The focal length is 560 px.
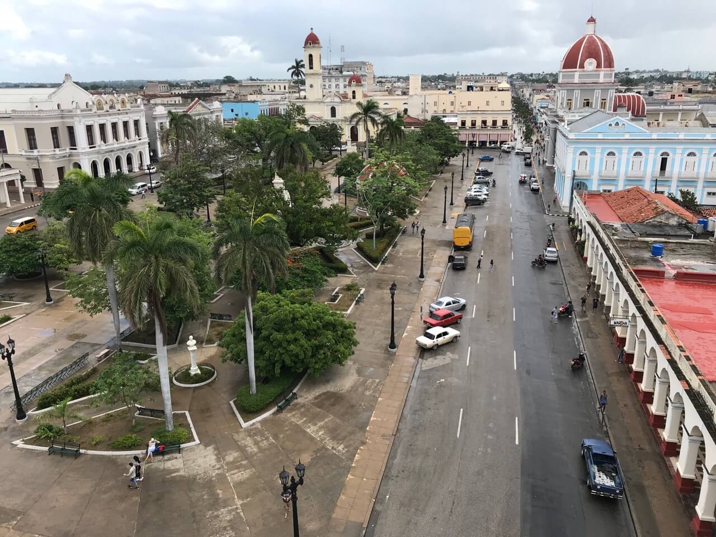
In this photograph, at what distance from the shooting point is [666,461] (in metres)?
22.8

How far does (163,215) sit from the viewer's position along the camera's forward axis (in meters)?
26.6

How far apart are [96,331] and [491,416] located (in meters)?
24.4

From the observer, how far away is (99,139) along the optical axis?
256ft

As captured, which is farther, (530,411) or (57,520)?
(530,411)

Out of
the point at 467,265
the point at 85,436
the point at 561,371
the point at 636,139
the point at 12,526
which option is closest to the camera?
the point at 12,526

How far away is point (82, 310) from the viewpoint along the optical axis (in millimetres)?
36656

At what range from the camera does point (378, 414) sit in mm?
26172

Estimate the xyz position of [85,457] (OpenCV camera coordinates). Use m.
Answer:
(-11.28, 7.82, 23.08)

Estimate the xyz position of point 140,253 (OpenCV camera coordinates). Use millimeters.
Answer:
(-8490, -599, 21703)

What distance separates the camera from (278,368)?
27219 mm

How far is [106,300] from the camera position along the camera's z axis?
106ft

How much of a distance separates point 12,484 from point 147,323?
14.4 meters

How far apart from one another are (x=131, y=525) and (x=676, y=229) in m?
40.1

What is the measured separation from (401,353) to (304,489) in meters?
12.2

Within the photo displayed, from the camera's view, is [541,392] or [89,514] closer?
[89,514]

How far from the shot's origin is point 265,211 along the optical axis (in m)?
40.1

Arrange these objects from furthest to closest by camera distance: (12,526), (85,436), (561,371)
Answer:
(561,371) → (85,436) → (12,526)

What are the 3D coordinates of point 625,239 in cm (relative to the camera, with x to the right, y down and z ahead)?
(1816, -196, 3788)

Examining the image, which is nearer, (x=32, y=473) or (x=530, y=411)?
(x=32, y=473)

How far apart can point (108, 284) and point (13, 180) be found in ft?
179

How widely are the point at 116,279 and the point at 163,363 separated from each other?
11.2 meters

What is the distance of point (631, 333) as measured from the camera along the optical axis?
97.9 ft
